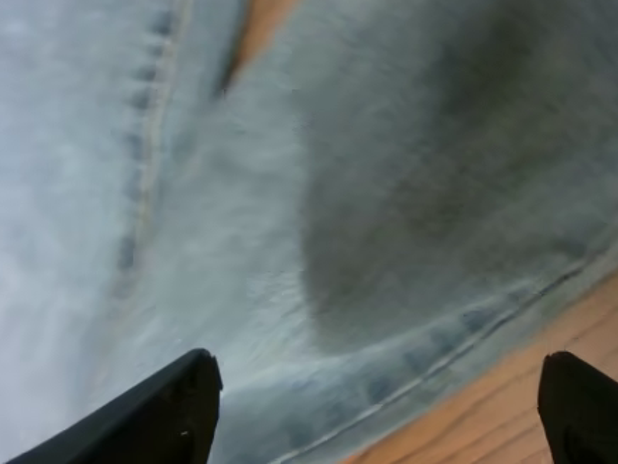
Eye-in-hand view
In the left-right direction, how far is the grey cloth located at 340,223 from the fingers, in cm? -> 1.4 centimetres to the left.
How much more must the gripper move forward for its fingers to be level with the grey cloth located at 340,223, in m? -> Approx. 0.075 metres.
